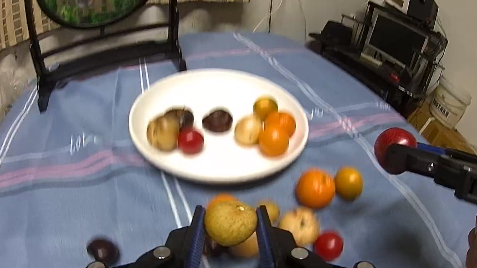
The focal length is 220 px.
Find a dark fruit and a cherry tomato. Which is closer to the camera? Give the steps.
Dark fruit: pixel (217, 121), depth ≈ 29.6 cm
Cherry tomato: pixel (190, 140), depth ≈ 25.7 cm
Comparison: 25.7 < 29.6
Answer: cherry tomato
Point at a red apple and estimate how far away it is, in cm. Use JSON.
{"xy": [392, 142], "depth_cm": 13.6}
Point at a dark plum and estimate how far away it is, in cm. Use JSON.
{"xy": [102, 249], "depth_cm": 16.3}
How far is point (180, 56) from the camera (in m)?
0.46
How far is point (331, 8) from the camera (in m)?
1.16
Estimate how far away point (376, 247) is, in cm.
19.8
